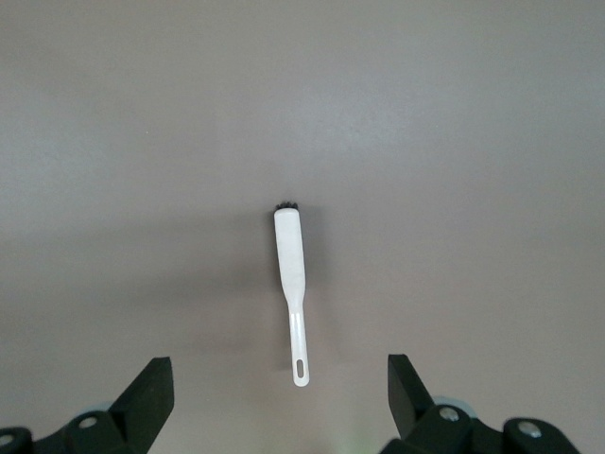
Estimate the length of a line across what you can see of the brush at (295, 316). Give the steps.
Physical size ≈ 28.3 cm
Edge pixels: (285, 207), (303, 386)
Apparent size = √((303 - 285)² + (386 - 207)²) = 180 px
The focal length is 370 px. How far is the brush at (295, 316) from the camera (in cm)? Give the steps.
Distance from the camera = focal length × physical size / apparent size = 370 × 28.3 / 180 = 58.2 cm
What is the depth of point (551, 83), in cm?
56.3
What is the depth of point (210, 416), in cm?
67.4
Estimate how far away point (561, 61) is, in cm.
55.7
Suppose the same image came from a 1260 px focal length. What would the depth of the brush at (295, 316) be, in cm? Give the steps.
Distance from the camera = focal length × physical size / apparent size = 1260 × 28.3 / 180 = 198.1 cm
